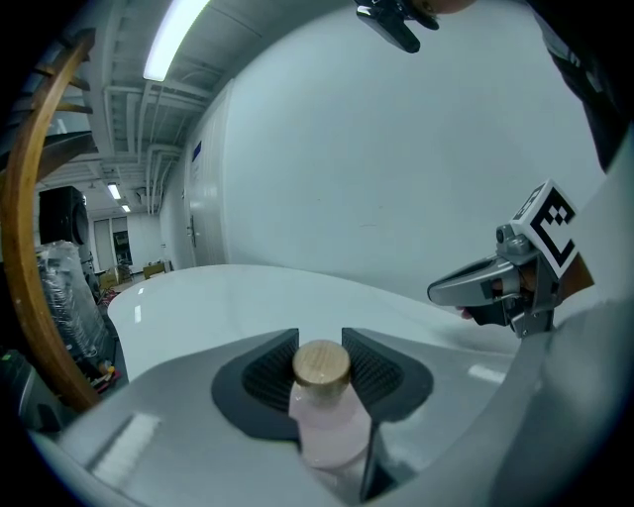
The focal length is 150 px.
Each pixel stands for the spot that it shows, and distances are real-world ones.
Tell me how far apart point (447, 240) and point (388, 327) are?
0.264 m

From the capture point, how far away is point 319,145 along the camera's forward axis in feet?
1.368

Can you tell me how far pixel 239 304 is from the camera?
1.017ft

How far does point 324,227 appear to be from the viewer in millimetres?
472

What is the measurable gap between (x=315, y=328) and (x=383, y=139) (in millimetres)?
476

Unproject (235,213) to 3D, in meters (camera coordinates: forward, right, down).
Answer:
(0.723, -0.454, -0.229)

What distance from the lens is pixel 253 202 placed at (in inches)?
24.83

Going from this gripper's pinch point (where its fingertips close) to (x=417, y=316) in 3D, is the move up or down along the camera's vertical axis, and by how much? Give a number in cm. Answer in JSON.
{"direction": "down", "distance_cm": 6.0}

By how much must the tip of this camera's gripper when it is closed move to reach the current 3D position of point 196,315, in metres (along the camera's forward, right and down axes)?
(0.144, -0.272, 0.074)

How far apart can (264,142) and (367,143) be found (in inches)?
17.45

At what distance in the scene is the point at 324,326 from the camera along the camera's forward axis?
0.238m

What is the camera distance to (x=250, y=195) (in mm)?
632

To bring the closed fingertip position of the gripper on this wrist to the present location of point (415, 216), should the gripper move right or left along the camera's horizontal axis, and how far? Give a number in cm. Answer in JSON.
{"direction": "right", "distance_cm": 23.1}

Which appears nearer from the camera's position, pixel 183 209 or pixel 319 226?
pixel 319 226

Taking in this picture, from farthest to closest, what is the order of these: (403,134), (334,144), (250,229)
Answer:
(250,229) > (334,144) > (403,134)

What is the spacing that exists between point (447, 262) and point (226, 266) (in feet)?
2.714

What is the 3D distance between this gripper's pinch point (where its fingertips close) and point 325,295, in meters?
0.244

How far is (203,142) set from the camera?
86.2 centimetres

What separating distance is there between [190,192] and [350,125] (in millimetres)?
1577

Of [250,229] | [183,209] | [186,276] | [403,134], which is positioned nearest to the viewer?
[403,134]

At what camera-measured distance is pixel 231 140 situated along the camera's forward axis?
2.131ft

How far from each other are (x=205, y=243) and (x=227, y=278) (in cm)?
86.8

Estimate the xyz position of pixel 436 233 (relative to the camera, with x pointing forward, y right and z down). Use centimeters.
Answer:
(31.2, 28.6, -5.6)

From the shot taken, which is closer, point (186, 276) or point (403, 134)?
point (403, 134)

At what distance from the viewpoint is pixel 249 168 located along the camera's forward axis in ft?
1.986

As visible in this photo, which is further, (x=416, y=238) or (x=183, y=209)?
(x=183, y=209)

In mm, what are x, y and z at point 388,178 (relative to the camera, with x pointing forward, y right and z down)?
(344, 178, -201)
